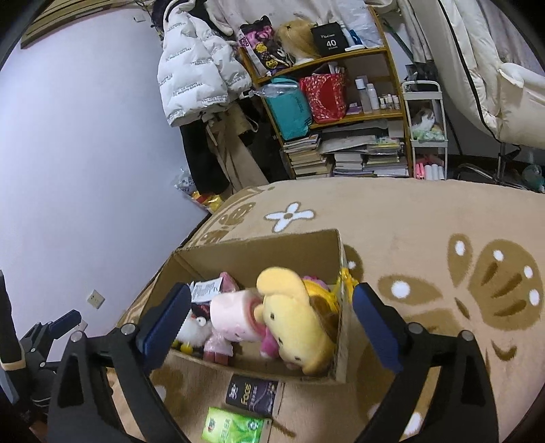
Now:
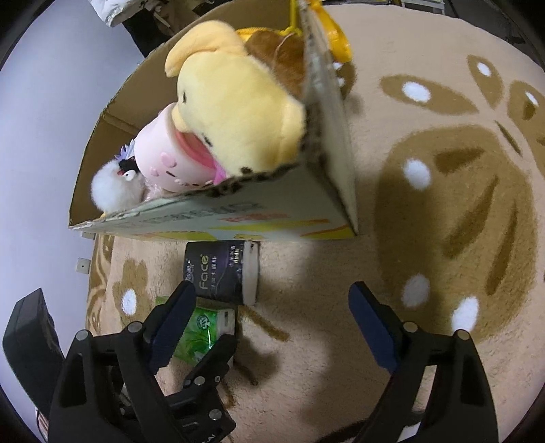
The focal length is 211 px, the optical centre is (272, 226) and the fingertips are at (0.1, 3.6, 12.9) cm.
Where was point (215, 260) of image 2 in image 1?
[256, 389]
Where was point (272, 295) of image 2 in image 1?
[289, 413]
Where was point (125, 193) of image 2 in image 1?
[197, 334]
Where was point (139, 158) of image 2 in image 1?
[215, 318]
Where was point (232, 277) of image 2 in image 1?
[267, 401]
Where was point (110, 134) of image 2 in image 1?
[177, 270]
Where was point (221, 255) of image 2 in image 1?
[261, 386]
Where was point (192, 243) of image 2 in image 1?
[238, 375]
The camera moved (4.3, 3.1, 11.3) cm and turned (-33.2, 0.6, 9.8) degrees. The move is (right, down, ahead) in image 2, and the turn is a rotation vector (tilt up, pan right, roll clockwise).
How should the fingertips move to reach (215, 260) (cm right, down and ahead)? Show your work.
Match in image 1: (256, 389)
Lens distortion: too large to triangulate
Depth ≈ 15.1 cm
Right of the camera ≈ -4.2 cm
Down from the camera ≈ 2.6 cm
Offset = (right, down, depth) - fingertips = (-4.2, 2.6, 15.1) - (0.1, 3.6, 12.9) = (-4.3, -1.0, 2.2) cm
Between the fingers? no
